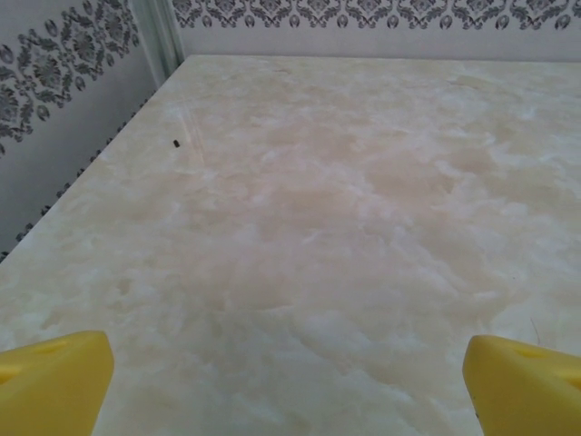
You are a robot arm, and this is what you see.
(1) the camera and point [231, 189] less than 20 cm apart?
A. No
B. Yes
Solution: A
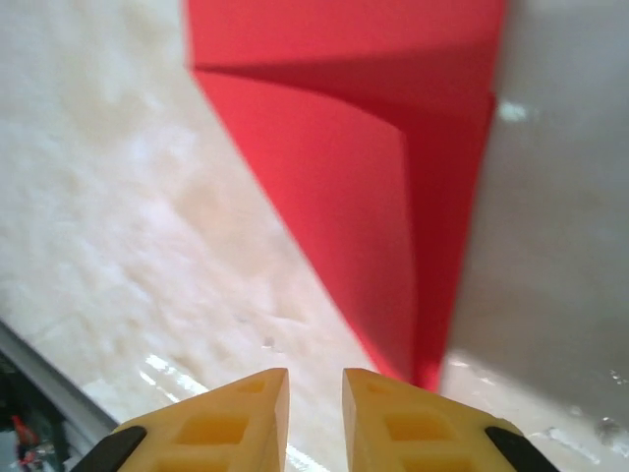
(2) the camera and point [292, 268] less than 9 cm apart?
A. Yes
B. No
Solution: B
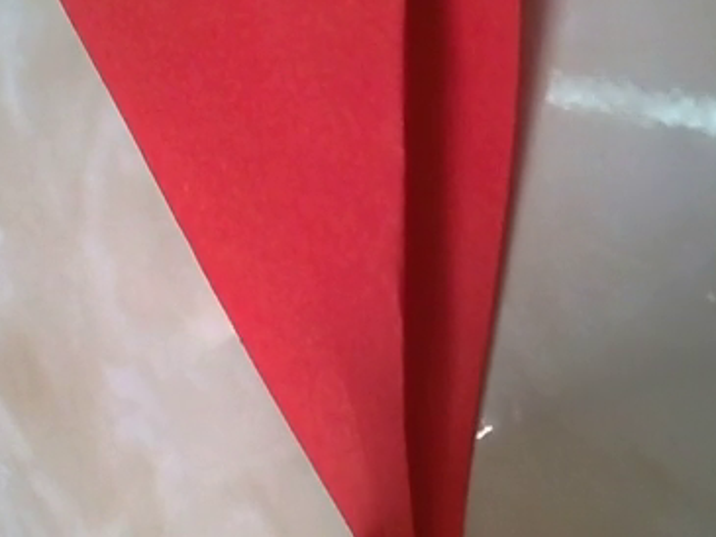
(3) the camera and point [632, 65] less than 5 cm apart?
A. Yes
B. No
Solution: B
